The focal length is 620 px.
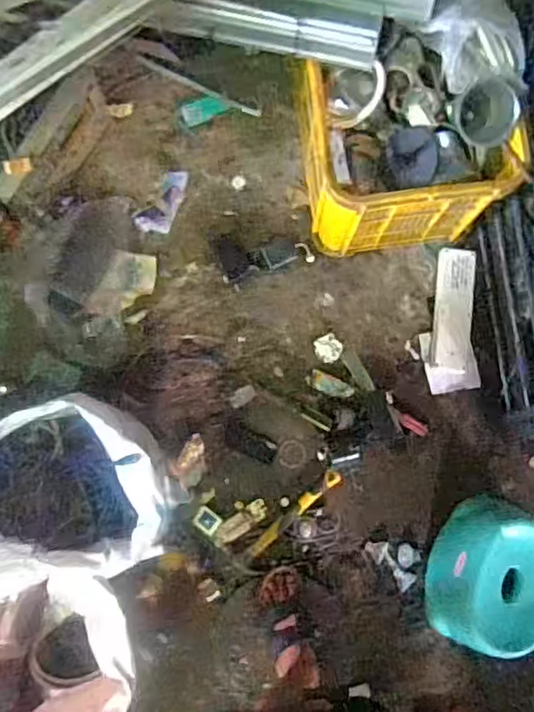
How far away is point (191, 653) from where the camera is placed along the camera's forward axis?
46.53 inches

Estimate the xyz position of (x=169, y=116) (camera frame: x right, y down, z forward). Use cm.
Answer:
(-20.8, -51.2, 136.0)

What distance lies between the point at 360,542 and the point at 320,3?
99.8cm

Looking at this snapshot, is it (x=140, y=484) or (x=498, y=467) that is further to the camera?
(x=498, y=467)

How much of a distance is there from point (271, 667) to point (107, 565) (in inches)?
18.17

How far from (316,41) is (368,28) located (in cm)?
9.7

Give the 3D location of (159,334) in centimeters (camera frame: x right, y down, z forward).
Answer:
(-22.1, -4.3, 130.0)

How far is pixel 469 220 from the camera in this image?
4.013 feet

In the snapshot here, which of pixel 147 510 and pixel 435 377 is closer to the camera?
pixel 147 510

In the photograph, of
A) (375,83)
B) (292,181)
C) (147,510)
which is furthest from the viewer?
(292,181)

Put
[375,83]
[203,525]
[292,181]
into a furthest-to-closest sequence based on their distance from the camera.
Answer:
[292,181], [203,525], [375,83]

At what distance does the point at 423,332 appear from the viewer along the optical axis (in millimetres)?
1325

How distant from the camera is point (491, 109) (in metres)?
1.12

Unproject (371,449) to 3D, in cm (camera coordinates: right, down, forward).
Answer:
(21.7, 19.4, 126.0)

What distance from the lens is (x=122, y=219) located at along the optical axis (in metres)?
1.31

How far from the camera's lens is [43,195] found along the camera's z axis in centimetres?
124.6

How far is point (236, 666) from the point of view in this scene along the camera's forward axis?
3.825ft

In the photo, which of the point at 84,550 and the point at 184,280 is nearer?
the point at 84,550

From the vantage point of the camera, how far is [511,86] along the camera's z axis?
1064 mm

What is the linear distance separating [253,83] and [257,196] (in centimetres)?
24.6

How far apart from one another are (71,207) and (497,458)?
1026 millimetres

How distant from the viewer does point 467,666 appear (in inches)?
49.26

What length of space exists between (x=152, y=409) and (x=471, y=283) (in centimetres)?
71.7
